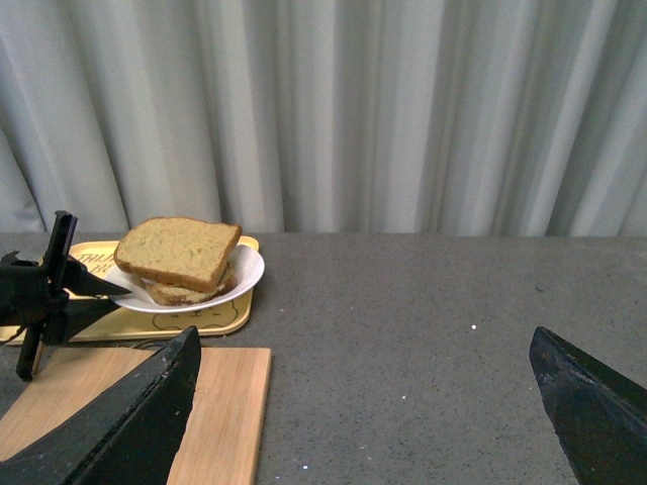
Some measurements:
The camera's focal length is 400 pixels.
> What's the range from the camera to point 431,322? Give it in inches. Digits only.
19.7
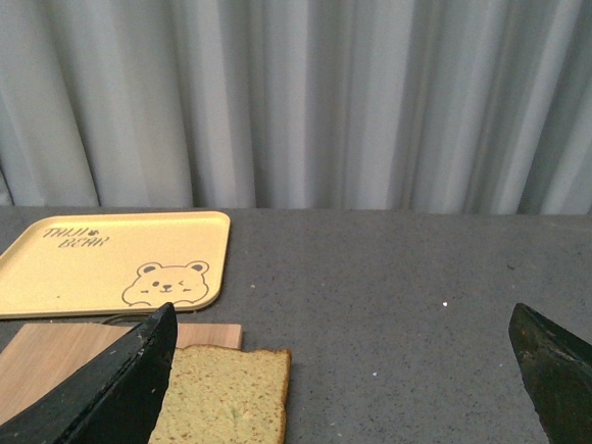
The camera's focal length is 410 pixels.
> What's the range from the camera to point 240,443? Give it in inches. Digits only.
12.4
